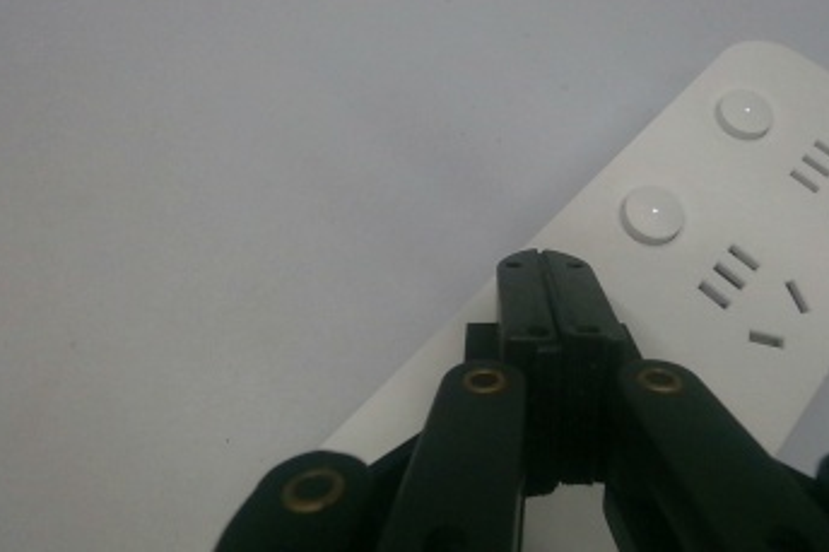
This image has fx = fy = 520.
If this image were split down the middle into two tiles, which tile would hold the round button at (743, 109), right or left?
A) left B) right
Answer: B
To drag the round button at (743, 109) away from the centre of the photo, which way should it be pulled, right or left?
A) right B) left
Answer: A
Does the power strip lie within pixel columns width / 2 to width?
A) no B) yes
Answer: B
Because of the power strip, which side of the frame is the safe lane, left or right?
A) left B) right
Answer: A
